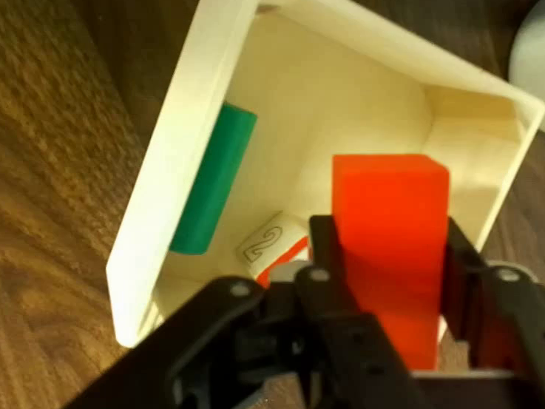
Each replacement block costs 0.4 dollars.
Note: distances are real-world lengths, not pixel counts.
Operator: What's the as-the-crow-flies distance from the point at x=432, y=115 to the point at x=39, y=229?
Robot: About 18.8 cm.
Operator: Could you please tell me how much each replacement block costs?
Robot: Each replacement block costs 0.4 dollars.
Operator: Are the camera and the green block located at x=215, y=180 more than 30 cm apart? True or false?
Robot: False.
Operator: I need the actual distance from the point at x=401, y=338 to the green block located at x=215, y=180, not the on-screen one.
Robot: About 9.7 cm.
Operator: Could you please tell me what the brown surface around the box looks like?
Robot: It has a streaky wood-grain pattern in darker and lighter browns.
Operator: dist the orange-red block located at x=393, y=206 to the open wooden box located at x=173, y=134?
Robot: About 8.9 cm.
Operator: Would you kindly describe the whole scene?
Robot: A black gripper holds a bright red-orange block over an open, pale box on a brown surface. Inside the box are a green block and a pale block with a number printed on it. Part of a whitish object is visible at the right edge.
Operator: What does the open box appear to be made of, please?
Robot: It appears to be made of pale, light-coloured wood.
